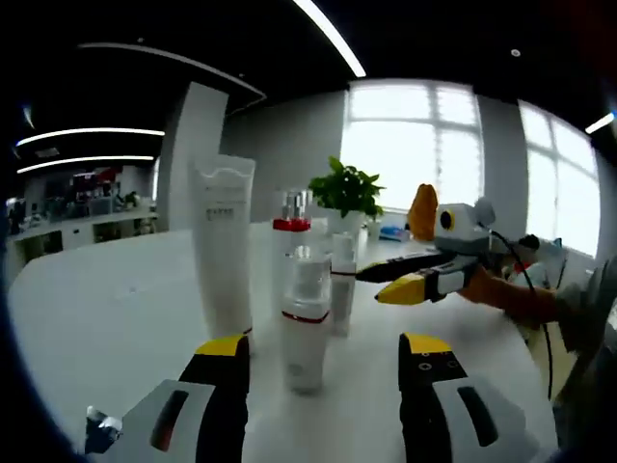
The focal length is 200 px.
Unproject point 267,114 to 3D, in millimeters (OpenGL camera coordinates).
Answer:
(-822, 2070, -2731)

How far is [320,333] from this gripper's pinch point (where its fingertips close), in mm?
9

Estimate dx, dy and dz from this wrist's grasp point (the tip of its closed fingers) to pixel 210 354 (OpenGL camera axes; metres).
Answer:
(-0.050, -0.003, 0.046)

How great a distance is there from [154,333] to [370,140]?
2.602 m

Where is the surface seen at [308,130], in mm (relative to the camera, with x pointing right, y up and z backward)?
(-149, 1541, -2491)

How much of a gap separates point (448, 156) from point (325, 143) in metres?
1.538

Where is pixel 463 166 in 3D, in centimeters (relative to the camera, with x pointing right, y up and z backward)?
(162.9, 87.4, -177.1)

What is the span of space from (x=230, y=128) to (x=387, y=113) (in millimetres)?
2725

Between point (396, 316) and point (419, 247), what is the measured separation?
27.27 inches

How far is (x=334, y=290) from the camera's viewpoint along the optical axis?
214 millimetres

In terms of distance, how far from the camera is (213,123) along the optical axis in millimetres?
2270

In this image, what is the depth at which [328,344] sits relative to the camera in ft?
0.687

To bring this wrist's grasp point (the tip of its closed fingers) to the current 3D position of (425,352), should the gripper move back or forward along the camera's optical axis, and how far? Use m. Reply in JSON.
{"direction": "back", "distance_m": 0.047}

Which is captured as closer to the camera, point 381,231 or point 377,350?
point 377,350

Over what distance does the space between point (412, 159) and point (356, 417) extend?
8.047 feet

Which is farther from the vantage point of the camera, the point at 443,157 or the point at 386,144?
the point at 386,144

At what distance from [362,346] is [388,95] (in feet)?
9.236

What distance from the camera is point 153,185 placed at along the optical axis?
326.2 centimetres

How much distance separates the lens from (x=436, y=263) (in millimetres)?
239

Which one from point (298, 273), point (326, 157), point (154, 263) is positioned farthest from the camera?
point (326, 157)

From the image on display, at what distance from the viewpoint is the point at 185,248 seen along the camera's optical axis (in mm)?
526

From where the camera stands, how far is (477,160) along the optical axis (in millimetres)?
1666

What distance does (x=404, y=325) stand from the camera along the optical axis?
9.85 inches

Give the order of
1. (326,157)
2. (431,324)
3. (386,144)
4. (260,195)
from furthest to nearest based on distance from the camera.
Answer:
1. (260,195)
2. (326,157)
3. (386,144)
4. (431,324)

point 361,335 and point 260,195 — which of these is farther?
point 260,195

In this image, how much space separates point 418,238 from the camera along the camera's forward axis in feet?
3.666

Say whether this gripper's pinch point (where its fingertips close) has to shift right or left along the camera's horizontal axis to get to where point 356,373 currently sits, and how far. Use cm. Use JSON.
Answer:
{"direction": "right", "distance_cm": 3.8}
